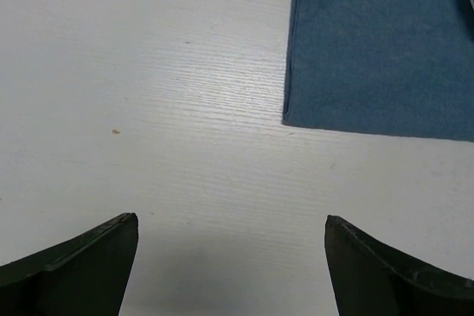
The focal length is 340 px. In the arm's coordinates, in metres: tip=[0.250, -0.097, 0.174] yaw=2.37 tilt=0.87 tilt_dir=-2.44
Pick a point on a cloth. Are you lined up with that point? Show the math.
Cloth: at (393, 55)
Spot straight below the gripper: (217, 199)
Gap right in the picture ≈ 0.161 m
Gap up in the picture ≈ 0.131 m
Picture right, in the arm's axes = (cos(yaw), sin(yaw)) = (cos(2.37), sin(2.37)) = (-0.717, 0.697)
Picture up, in the arm's axes = (-sin(yaw), cos(yaw)) = (-0.697, -0.717)
Move = gap right * picture right + gap up * picture up = 0.161 * (-0.717, 0.697) + 0.131 * (-0.697, -0.717) = (-0.207, 0.018) m
New position = tip + move = (0.250, -0.097) + (-0.207, 0.018) = (0.043, -0.079) m
Length of the move = sqrt((-0.207)^2 + 0.018^2) = 0.208 m
Lined up (within 0.02 m)? 0.208 >= 0.02, so no
